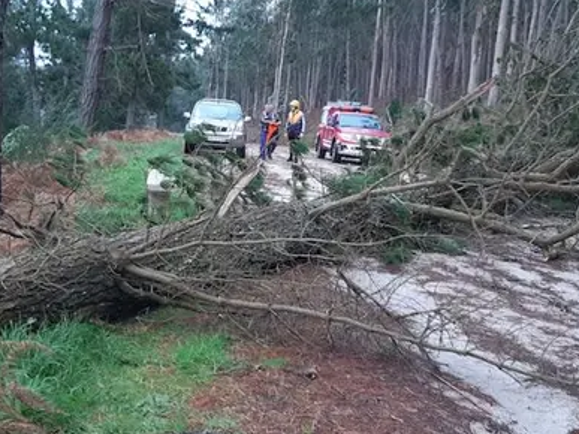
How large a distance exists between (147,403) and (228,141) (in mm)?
12838

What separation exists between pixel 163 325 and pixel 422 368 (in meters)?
1.93

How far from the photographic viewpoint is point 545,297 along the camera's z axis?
23.8 ft

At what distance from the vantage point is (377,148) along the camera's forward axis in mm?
9618

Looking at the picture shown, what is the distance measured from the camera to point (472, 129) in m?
7.94

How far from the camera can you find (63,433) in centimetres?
358

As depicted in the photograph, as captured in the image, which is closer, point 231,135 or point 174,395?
point 174,395

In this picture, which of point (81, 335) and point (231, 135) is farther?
point (231, 135)

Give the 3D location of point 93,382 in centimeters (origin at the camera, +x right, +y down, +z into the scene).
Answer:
(-116, 97, 418)

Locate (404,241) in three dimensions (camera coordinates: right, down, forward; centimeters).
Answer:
(124, 26, 779)

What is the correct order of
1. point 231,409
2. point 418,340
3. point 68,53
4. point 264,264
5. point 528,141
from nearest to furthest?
point 231,409
point 418,340
point 264,264
point 528,141
point 68,53

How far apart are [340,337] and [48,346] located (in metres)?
2.12

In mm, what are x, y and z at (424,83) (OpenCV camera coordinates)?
(8329, -8330, 44522)

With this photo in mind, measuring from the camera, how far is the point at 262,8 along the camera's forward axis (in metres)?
59.1

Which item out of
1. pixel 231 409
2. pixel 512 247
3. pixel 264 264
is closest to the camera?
pixel 231 409

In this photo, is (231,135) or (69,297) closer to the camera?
(69,297)

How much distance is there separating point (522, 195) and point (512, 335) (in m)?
1.66

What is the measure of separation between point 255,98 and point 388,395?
6442 centimetres

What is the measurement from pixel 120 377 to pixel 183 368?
413 mm

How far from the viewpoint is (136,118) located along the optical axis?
121ft

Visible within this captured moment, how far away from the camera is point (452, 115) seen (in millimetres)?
7215

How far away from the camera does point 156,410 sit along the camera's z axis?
12.9ft

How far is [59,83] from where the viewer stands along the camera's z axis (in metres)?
32.7
